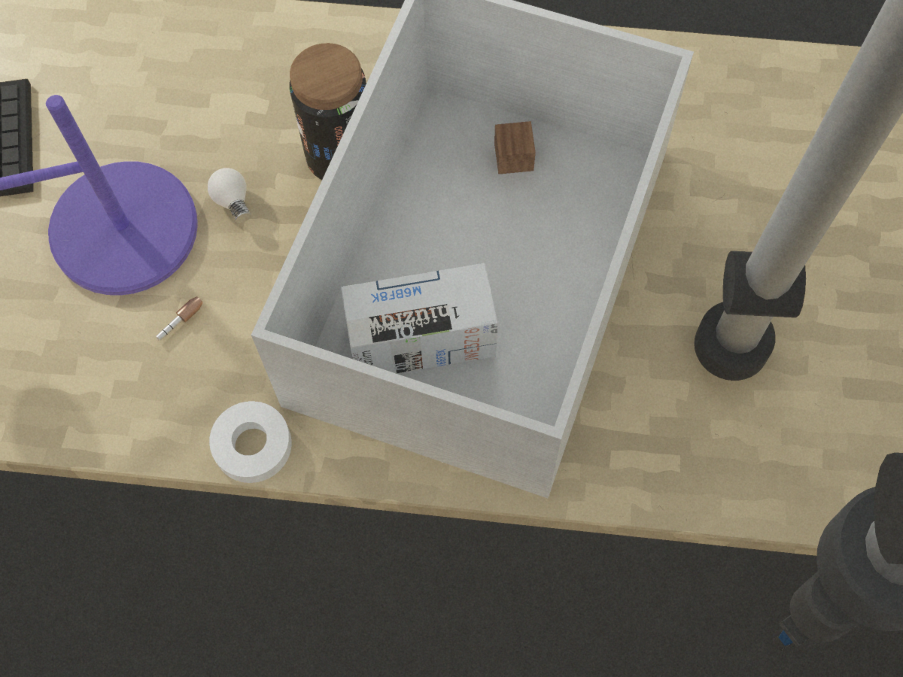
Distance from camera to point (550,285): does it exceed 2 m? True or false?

False.

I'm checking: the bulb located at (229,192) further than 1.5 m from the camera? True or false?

False.

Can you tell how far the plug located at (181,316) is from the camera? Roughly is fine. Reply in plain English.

1.16 m from the camera.

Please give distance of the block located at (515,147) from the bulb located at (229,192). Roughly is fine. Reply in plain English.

0.28 m or so.

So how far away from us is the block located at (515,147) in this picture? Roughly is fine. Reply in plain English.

It's about 1.20 m away.

